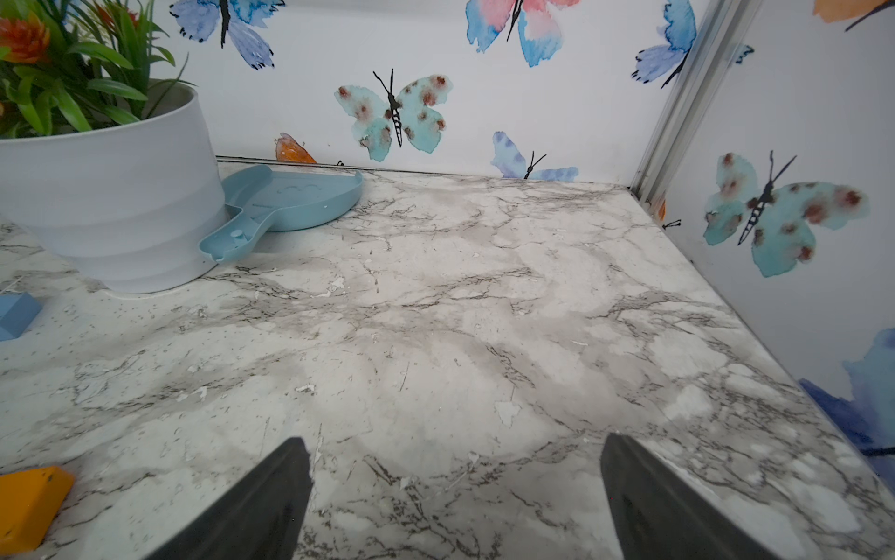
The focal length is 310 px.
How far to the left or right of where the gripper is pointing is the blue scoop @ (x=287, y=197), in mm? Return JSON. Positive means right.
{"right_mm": -186}
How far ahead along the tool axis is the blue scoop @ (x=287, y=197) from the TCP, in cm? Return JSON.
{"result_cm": 28.9}
